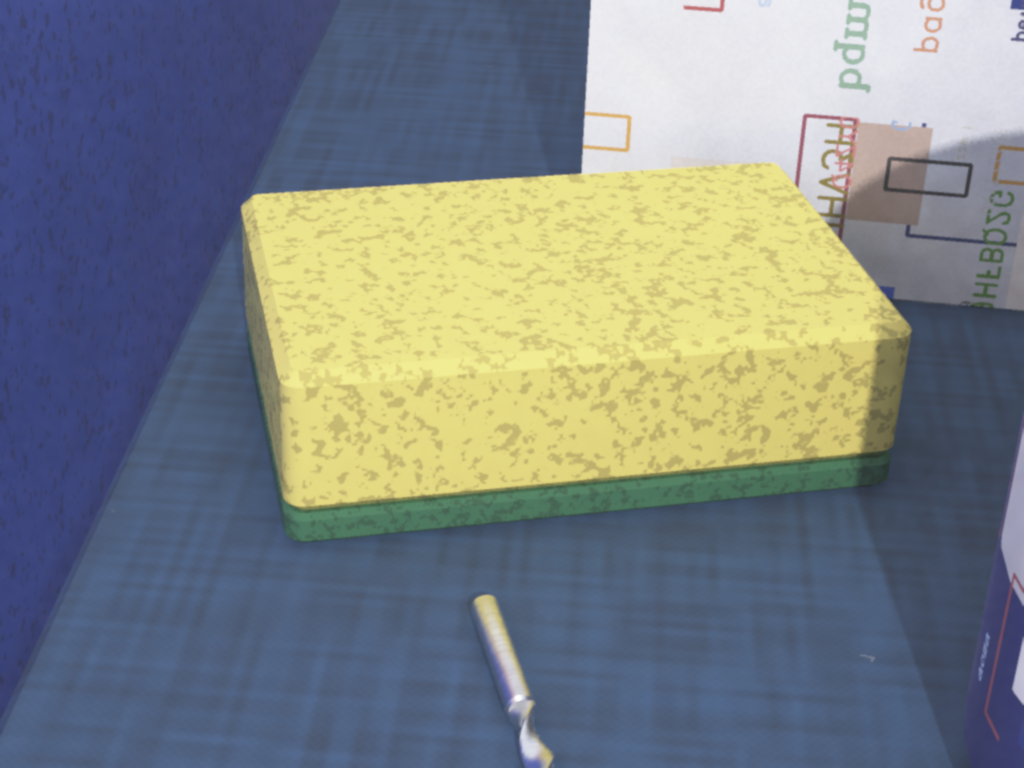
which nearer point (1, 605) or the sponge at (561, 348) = The sponge at (561, 348).
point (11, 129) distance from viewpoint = 0.691 metres.
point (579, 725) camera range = 0.279 metres.
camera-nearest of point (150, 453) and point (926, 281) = Point (150, 453).
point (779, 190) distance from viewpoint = 0.365 metres.
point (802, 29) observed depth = 0.370 metres.
